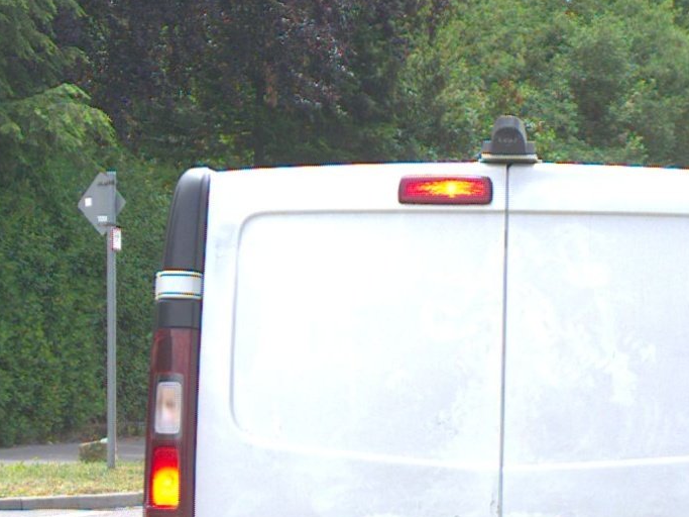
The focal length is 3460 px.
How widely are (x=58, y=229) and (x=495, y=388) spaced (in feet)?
95.8

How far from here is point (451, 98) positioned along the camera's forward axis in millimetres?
50010

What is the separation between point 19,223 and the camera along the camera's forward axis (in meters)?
36.3

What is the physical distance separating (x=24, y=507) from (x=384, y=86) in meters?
21.3

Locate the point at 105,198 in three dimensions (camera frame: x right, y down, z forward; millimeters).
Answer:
(-2683, -669, 38753)

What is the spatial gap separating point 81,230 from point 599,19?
1842 centimetres

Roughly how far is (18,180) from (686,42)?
67.0 ft

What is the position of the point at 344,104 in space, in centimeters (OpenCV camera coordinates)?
(0, -181, 4118)

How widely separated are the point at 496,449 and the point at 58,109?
1105 inches

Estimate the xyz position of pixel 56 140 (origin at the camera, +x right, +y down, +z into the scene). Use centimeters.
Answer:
(-299, -122, 3597)

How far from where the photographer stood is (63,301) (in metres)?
37.3

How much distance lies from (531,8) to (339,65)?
13.7 ft

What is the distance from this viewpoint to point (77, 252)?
123 ft

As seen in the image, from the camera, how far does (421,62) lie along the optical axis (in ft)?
162

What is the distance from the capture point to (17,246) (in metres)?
36.4

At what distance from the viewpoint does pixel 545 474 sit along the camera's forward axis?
829 centimetres

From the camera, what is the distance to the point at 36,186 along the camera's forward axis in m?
37.5

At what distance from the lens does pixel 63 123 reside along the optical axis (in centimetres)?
3592
